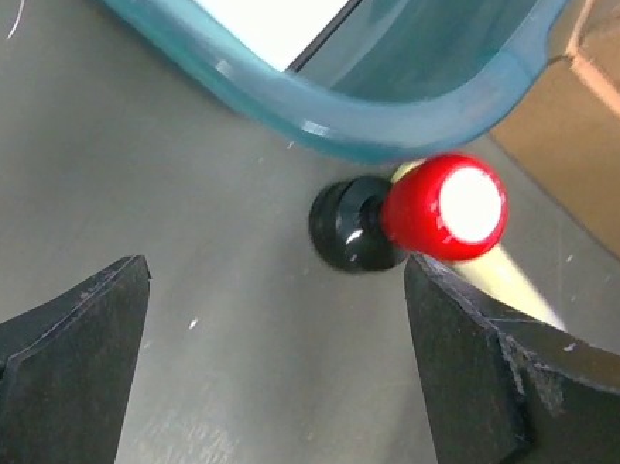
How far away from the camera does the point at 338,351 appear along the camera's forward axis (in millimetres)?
237

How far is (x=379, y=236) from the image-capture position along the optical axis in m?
0.22

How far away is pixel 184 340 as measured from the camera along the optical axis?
0.21m

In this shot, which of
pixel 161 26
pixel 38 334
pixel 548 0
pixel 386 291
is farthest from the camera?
pixel 386 291

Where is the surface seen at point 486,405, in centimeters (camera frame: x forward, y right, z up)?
(9.6, 2.9, -2.9)

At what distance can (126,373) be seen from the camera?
132 mm

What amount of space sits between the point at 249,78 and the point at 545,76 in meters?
0.15

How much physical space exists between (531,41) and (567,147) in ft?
0.32

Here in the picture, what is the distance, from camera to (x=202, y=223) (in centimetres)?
21.4

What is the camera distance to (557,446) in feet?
0.24

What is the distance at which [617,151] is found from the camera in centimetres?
25.6

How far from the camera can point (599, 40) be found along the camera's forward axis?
220mm

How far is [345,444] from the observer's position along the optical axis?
0.770ft

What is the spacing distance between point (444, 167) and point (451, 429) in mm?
87

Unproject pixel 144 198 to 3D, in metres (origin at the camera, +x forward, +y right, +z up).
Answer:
(0.205, -0.063, 0.013)

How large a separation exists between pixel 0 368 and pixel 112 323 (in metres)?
0.04

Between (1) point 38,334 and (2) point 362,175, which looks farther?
(2) point 362,175

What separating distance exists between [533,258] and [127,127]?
21.0 centimetres

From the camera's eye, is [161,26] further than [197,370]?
No

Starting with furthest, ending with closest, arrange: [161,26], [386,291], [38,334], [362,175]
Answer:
1. [386,291]
2. [362,175]
3. [161,26]
4. [38,334]

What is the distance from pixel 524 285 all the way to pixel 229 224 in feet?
0.48

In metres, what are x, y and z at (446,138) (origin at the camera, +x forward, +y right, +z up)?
(0.166, 0.040, 0.028)

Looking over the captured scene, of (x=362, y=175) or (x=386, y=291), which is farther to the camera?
(x=386, y=291)
